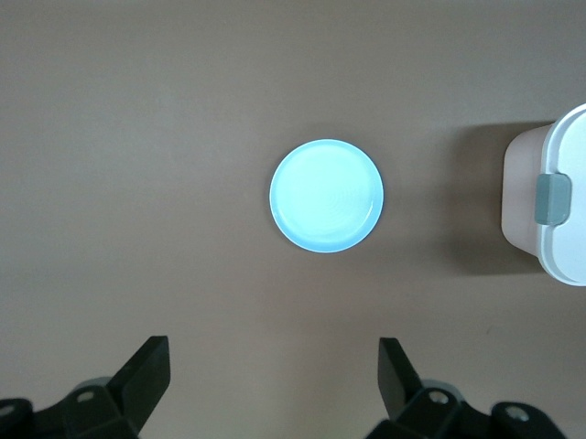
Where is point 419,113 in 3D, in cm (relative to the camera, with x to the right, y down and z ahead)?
(20.2, -17.9, 57.6)

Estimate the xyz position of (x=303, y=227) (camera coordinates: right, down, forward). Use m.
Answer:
(0.013, 0.007, 0.601)

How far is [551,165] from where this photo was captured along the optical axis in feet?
1.442

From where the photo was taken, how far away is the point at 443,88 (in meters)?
0.570

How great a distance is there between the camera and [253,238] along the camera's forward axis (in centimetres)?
61.1

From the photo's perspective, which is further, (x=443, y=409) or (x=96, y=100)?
(x=96, y=100)

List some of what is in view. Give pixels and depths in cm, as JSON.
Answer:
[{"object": "blue plate", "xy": [326, 196], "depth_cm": 59.2}]

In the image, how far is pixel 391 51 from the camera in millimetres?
561

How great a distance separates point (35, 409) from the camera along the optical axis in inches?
26.07

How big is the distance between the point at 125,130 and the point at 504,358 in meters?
0.777

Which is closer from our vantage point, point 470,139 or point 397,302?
point 470,139

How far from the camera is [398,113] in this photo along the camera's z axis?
1.892 feet

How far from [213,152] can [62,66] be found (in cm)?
27.7

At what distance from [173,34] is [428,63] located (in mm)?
410

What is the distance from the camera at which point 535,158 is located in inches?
18.87

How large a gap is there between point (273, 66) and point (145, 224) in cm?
34.1

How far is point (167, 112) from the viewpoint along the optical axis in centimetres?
57.9
